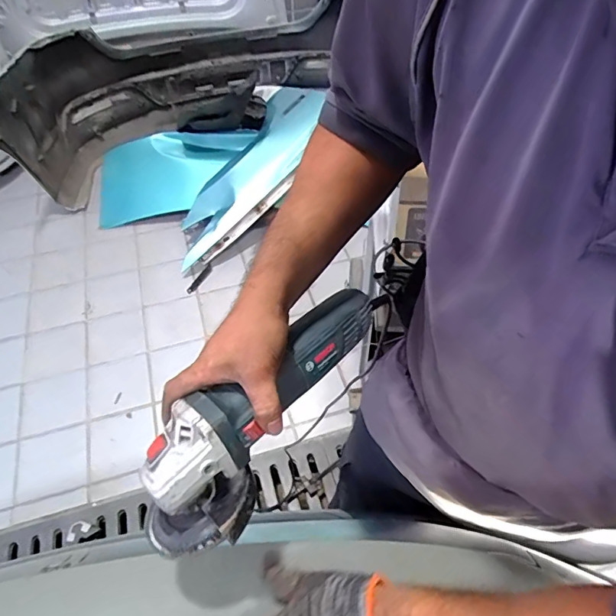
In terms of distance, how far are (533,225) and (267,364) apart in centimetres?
22.7

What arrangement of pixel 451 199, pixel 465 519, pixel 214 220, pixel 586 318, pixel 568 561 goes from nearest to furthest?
pixel 586 318, pixel 451 199, pixel 568 561, pixel 465 519, pixel 214 220

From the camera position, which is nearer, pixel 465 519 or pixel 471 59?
pixel 471 59

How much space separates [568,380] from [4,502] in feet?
5.207

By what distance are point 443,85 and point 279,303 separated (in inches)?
8.37

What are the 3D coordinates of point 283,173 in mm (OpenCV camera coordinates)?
(-106, -592, 2050)

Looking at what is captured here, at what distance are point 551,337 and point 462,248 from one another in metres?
0.075

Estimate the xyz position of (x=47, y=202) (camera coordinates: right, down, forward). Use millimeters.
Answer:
(-1095, -441, 1948)

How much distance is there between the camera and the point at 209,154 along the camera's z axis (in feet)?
7.055

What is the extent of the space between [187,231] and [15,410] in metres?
0.884

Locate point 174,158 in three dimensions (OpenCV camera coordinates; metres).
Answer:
(-0.592, -0.663, 2.061)

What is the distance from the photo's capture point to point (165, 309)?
176.6cm

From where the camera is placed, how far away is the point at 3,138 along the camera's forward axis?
174.6 cm

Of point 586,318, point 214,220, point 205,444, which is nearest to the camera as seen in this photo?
point 586,318

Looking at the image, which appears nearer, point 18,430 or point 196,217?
point 18,430

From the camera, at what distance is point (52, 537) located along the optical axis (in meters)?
1.247

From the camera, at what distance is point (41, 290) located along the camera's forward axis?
6.417ft

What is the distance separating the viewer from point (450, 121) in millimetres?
259

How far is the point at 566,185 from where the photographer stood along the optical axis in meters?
0.214

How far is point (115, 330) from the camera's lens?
70.03 inches

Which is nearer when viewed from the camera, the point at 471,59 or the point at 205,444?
the point at 471,59

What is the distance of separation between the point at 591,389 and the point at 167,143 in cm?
205.2

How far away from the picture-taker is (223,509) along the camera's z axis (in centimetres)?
39.2
